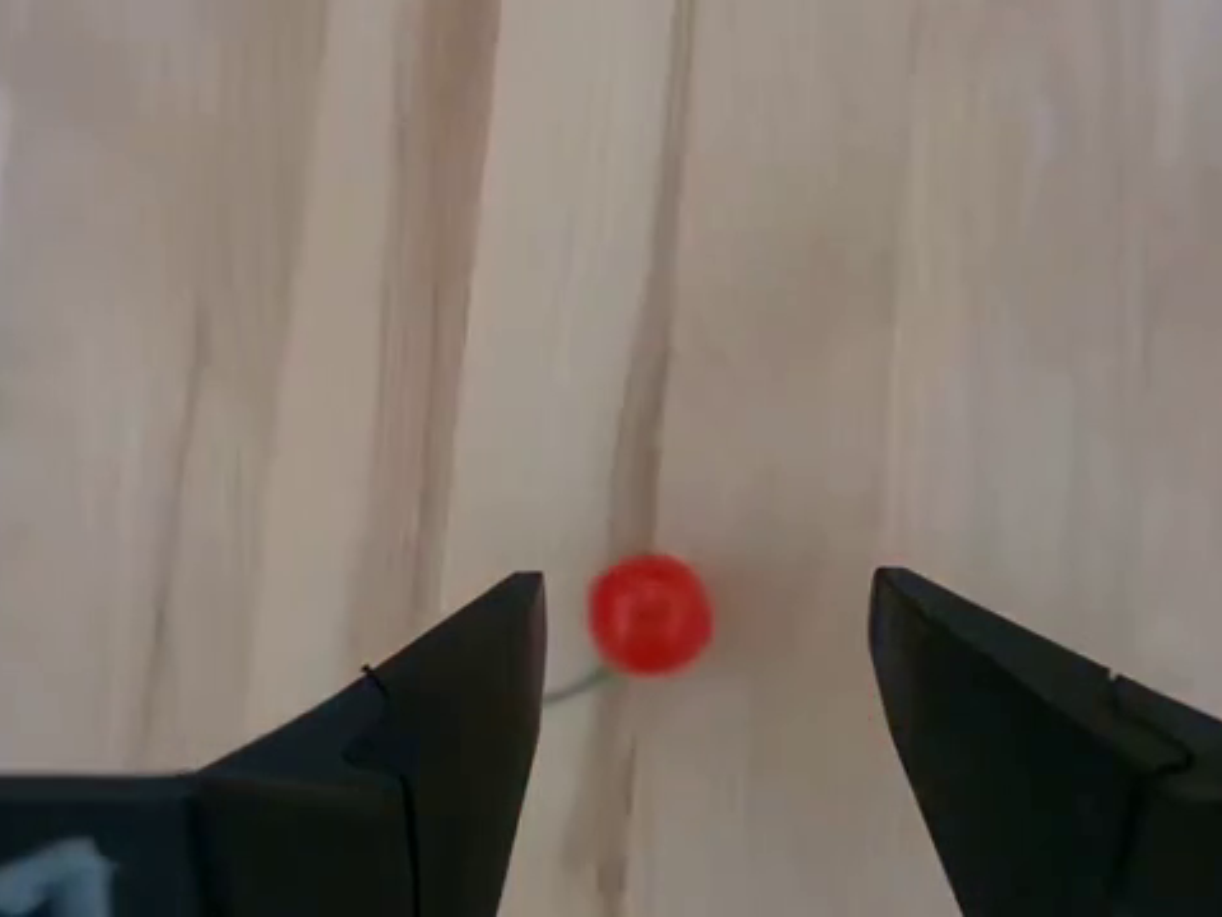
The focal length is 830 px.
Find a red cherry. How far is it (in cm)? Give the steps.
Pixel: (650, 599)
Edges: (591, 615), (711, 615)
Apparent size = 711 - 591 = 120 px
Actual size: about 2.3 cm
Distance from the camera = focal length * actual size / apparent size = 830 * 2.3 / 120 = 15.9 cm
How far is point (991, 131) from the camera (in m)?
0.170
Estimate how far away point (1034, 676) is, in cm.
7.3
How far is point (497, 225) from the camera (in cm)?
19.2
